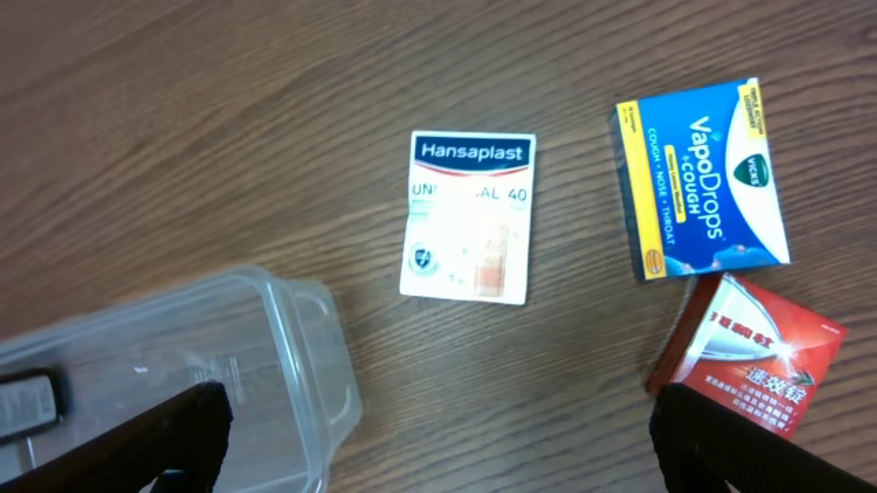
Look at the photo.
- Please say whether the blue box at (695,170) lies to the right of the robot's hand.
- Yes.
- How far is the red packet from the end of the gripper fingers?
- About 24.5 cm.
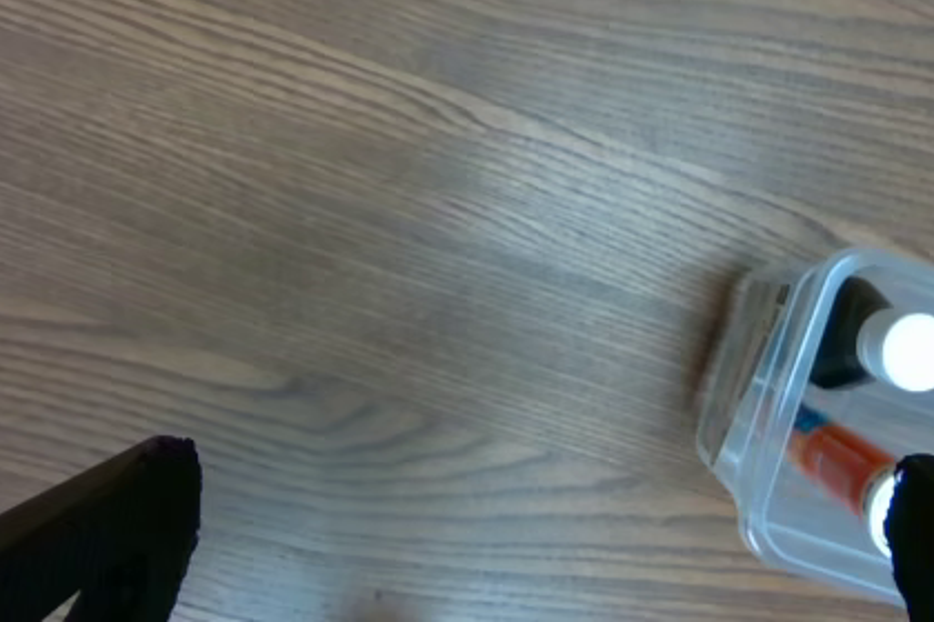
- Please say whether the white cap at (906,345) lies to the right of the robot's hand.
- Yes.
